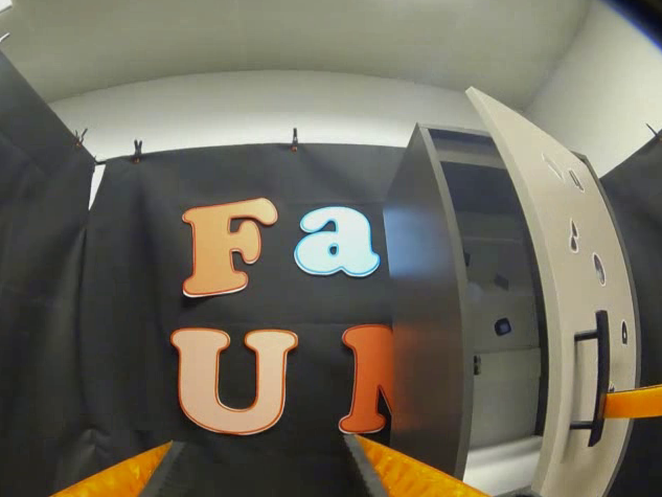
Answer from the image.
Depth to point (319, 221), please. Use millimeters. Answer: 333 millimeters
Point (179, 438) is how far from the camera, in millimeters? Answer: 230 millimeters
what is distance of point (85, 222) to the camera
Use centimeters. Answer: 32.1 centimeters
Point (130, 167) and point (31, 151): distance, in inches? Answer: 5.7 inches
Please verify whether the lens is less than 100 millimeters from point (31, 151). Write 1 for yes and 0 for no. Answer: 0
